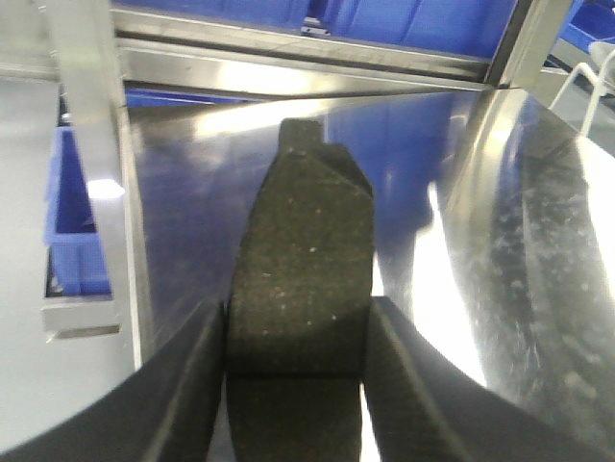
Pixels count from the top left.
Query: I need to know: is pixel column 561, row 312 nearer the camera than pixel column 110, row 369 is? Answer yes or no.
Result: yes
Query: Which of the two, pixel column 172, row 201 or pixel column 391, row 46, is further from the camera?
Result: Pixel column 391, row 46 is deeper.
Query: What's the depth to pixel column 204, row 317? A rough figure will do.
Result: 4 inches from the camera.
